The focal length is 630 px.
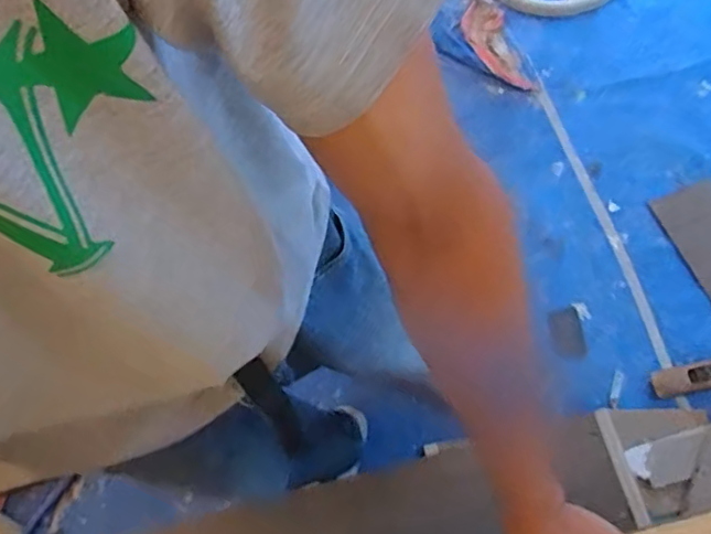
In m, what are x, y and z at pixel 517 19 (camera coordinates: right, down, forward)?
(0.457, -0.698, 1.757)

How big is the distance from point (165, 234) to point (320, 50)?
0.094 meters

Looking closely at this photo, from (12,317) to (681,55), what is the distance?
1.799 m

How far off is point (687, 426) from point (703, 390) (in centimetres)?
8.5

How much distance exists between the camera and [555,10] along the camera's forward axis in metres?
1.708

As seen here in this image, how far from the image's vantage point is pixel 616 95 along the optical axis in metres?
1.612

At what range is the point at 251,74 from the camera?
0.204 metres

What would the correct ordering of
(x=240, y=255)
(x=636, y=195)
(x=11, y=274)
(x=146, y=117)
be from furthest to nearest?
(x=636, y=195) > (x=240, y=255) > (x=11, y=274) > (x=146, y=117)

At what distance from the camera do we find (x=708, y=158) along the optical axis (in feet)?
4.898

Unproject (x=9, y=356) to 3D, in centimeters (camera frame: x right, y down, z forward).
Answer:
(-15.2, 3.9, 28.6)

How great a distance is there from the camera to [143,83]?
18.7 cm

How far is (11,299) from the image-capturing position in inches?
10.02

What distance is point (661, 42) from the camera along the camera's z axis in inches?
65.63

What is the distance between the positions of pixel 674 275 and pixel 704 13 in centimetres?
84.5

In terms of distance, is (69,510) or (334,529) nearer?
(334,529)

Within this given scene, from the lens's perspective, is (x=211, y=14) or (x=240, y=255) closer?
(x=211, y=14)

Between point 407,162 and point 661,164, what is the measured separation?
143.1 cm

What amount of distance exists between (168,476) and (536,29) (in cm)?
157.5

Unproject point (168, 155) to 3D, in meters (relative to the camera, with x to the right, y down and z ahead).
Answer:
(-0.063, -0.038, 0.216)

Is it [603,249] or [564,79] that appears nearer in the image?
[603,249]

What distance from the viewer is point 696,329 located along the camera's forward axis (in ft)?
4.277

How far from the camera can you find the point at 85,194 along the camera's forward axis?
0.203 m

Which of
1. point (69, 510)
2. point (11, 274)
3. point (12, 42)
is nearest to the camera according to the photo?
point (12, 42)
